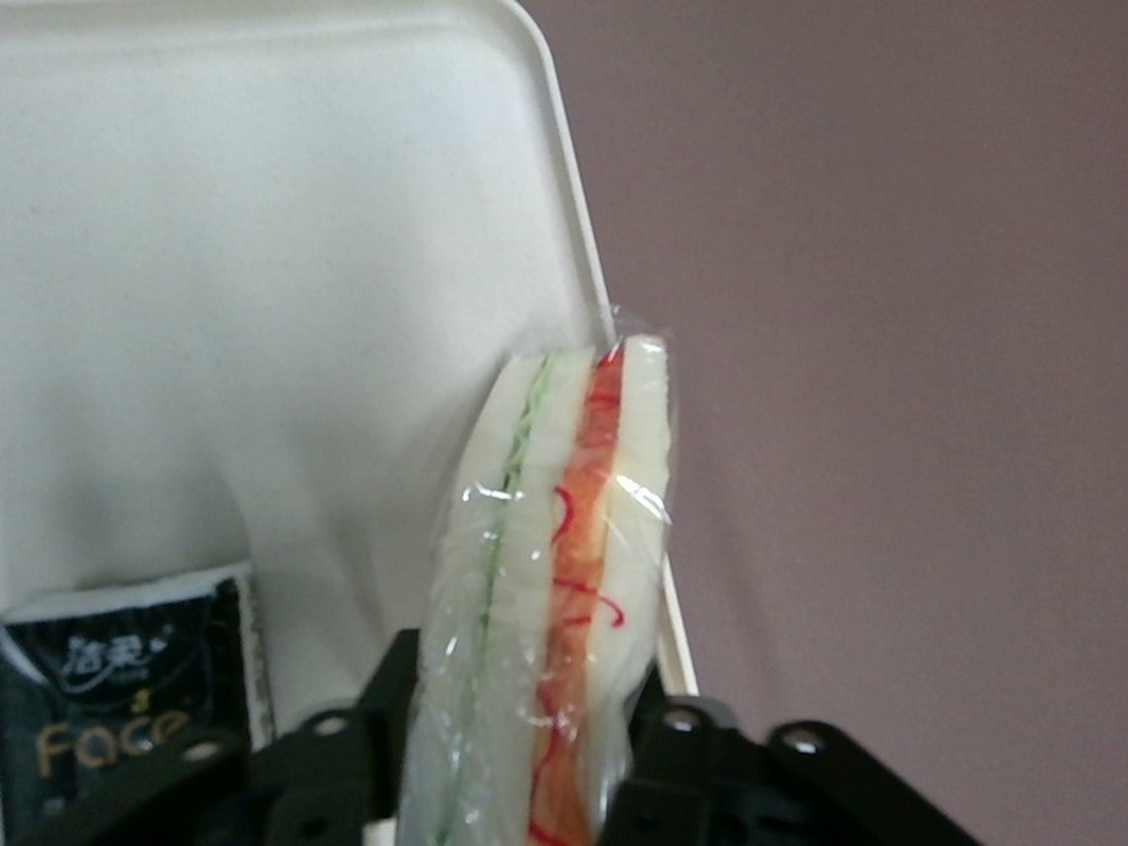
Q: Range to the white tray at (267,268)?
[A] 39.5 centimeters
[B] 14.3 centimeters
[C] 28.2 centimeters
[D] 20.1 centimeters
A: D
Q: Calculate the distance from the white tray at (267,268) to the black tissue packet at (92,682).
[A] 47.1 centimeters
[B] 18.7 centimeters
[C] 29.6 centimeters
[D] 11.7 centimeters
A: D
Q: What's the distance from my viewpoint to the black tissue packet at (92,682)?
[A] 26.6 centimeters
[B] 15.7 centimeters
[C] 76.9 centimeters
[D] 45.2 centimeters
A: B
